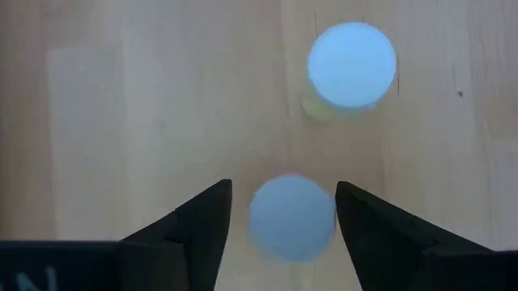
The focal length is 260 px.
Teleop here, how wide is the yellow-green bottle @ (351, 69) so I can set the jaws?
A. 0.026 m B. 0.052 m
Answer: A
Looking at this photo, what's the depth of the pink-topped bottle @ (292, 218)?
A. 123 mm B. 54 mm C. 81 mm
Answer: C
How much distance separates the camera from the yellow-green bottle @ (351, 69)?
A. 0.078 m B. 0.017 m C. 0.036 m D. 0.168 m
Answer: A
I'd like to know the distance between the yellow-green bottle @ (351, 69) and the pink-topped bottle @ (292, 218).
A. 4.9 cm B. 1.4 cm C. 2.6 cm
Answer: A
